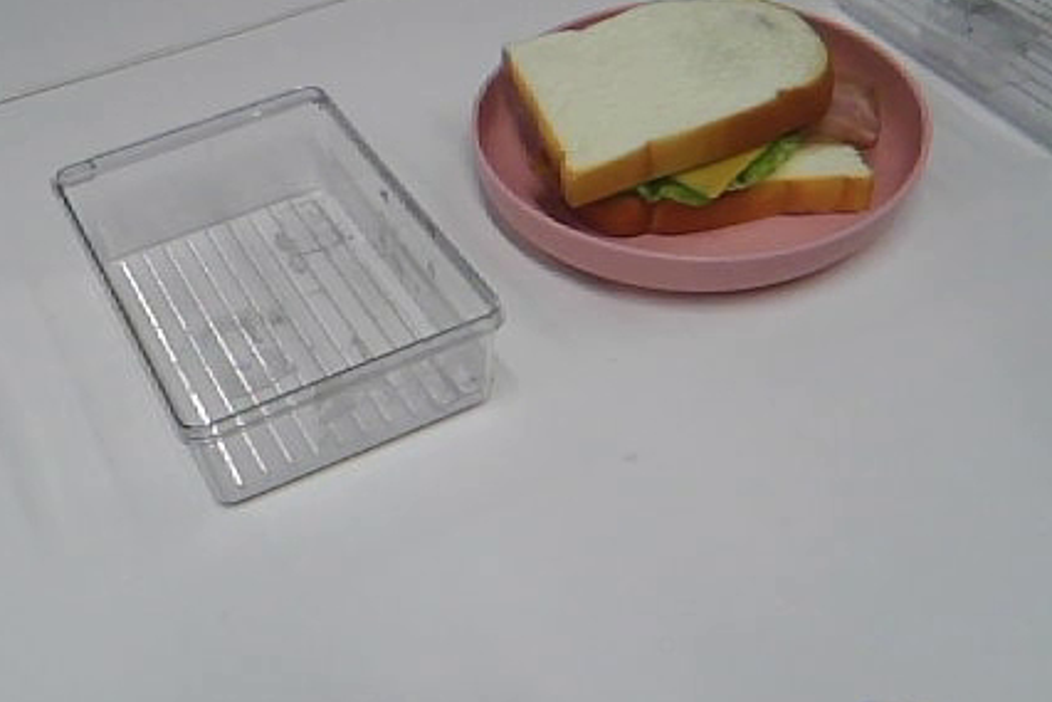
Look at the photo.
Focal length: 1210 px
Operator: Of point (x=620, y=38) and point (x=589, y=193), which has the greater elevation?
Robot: point (x=620, y=38)
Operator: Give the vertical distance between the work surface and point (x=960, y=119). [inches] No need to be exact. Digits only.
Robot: 0
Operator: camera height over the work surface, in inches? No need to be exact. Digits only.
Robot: 14
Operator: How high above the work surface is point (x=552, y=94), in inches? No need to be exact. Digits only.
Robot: 2
